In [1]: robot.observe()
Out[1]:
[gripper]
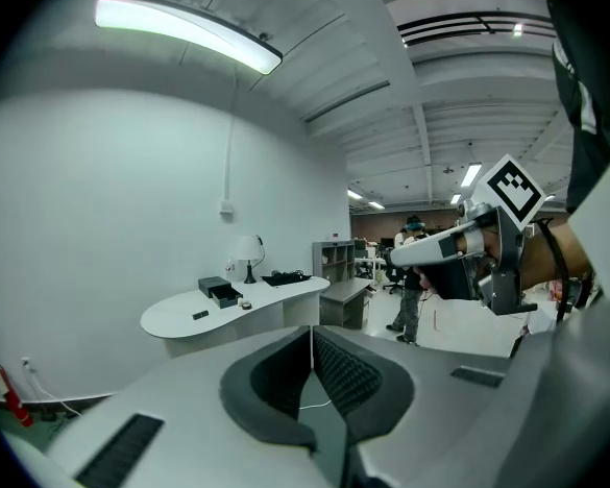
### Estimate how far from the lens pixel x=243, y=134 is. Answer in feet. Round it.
4 ft

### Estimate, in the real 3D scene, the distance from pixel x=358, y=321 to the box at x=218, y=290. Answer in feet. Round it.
6 ft

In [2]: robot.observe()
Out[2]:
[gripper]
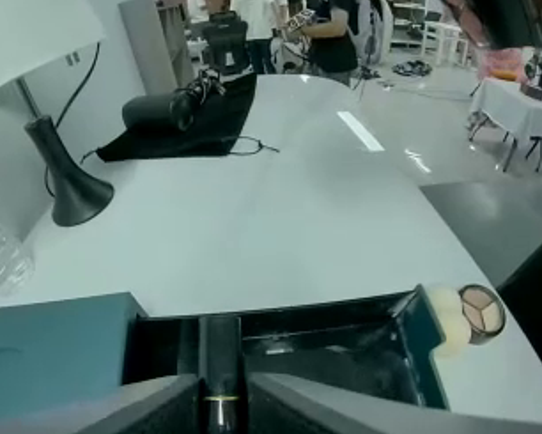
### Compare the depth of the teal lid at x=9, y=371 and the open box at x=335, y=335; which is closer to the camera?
the teal lid

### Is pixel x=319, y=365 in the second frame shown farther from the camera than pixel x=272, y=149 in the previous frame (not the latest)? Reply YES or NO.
NO

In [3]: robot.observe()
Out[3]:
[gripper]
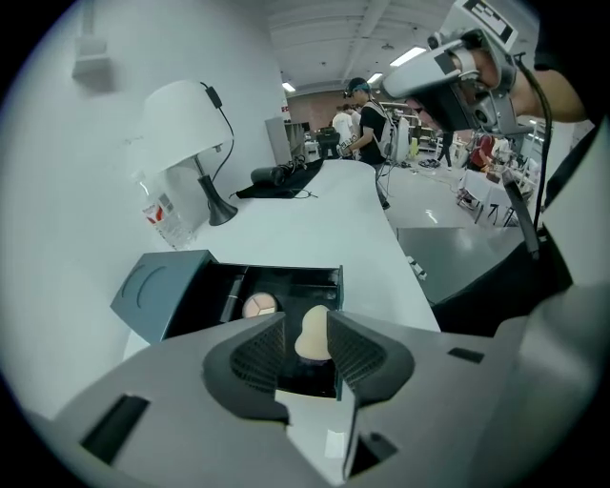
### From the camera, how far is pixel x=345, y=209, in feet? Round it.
1 ft

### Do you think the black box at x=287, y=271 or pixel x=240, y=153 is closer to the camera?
the black box at x=287, y=271

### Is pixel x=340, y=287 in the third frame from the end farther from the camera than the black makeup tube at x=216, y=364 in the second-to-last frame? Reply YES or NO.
YES

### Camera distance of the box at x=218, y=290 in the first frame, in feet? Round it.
3 ft

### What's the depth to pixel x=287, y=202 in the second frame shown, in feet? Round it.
1 ft

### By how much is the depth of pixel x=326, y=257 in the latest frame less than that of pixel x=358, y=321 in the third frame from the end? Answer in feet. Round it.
6 ft

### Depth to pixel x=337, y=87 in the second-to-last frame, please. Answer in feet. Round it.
2 ft

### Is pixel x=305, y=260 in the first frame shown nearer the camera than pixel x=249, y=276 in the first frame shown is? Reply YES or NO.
NO

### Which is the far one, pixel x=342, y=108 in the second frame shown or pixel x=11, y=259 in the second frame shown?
pixel x=342, y=108 in the second frame shown

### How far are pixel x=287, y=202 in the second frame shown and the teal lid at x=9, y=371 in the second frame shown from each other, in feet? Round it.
1 ft

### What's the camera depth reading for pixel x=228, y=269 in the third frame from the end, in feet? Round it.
4 ft

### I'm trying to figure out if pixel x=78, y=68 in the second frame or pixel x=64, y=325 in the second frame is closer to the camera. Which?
pixel x=64, y=325 in the second frame

